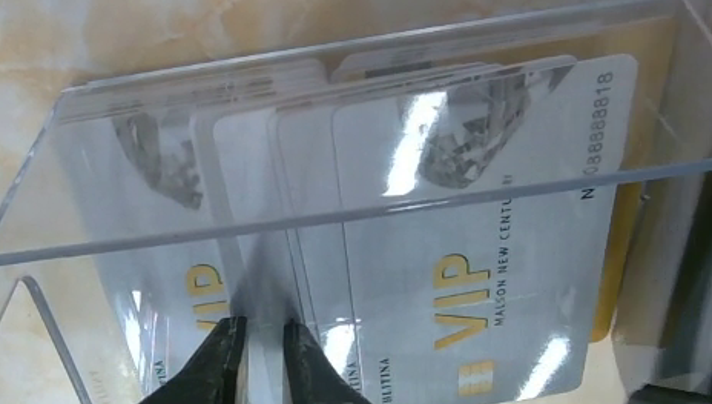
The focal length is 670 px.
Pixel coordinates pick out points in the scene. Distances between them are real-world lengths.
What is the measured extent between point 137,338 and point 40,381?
0.164 ft

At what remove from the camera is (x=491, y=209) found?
0.13m

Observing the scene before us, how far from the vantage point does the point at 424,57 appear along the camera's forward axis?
13.6 centimetres

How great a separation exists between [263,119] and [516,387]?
9.3 cm

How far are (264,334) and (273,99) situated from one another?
53 millimetres

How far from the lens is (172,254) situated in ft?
0.44

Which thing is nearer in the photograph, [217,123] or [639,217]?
[217,123]

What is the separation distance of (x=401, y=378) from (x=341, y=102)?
0.07m

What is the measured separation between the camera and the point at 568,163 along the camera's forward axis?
13.0cm

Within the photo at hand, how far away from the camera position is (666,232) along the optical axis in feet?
0.47

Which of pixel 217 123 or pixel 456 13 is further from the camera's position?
pixel 456 13

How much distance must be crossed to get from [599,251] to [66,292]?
0.11 meters

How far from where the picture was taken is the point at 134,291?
0.458 feet

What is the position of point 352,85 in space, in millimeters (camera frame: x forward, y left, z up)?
(125, 1, 21)

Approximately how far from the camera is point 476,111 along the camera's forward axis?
12.2 centimetres

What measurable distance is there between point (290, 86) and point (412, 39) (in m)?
0.03

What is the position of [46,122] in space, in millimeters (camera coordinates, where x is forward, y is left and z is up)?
(131, 64, 17)

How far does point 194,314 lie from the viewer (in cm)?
14.2

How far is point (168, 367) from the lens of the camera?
15.0 centimetres

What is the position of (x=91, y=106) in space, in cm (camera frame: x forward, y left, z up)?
(12.4, 5.1, 1.8)

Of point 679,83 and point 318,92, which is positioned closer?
point 318,92
